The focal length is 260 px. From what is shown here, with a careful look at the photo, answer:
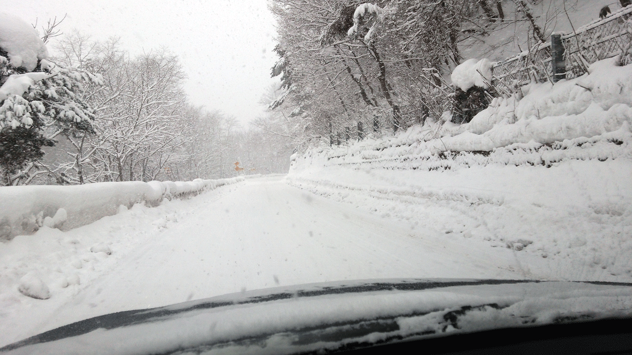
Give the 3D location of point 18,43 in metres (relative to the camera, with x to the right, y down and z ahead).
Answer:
(-7.56, -3.41, 6.66)

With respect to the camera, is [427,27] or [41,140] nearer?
[41,140]

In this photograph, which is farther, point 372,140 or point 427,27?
point 372,140

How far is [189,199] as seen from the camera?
11.4 metres

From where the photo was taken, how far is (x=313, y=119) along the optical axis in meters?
19.5

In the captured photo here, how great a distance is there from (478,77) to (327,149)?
13444 millimetres

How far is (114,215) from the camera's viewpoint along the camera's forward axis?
5.80m

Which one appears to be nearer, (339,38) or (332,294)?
(332,294)

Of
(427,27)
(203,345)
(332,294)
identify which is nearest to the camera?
(203,345)

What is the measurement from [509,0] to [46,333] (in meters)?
16.6

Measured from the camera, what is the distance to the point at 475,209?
5.07m

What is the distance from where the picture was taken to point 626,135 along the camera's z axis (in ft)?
11.8

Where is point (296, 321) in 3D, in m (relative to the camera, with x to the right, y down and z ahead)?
(-0.09, 0.67, 1.22)

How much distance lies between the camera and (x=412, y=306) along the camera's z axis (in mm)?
1302

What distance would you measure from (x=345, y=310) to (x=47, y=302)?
3400 millimetres

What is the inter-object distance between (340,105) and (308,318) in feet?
55.1

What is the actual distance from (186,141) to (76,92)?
15158mm

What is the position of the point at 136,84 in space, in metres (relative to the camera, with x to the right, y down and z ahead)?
(-11.12, -5.73, 16.23)

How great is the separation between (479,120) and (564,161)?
253 centimetres

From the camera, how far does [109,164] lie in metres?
15.6

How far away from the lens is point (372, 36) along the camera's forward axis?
1045 centimetres

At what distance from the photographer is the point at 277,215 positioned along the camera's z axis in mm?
7199

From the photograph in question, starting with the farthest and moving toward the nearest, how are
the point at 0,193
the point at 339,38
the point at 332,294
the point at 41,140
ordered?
the point at 339,38
the point at 41,140
the point at 0,193
the point at 332,294
